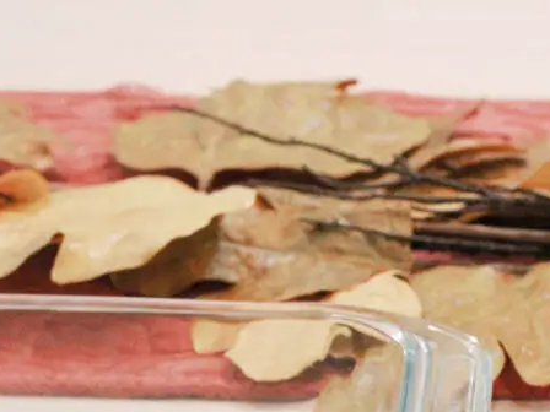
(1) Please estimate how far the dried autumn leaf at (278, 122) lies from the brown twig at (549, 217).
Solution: It's about 0.25 metres.
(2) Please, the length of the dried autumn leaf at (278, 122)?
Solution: 0.21 metres end to end.
